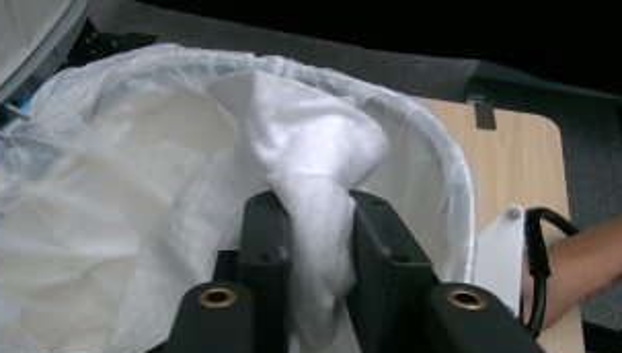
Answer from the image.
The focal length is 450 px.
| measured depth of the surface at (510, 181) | 49.1 cm. |
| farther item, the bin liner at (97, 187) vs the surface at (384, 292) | The bin liner at (97, 187). |
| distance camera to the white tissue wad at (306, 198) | 9.6 cm. |
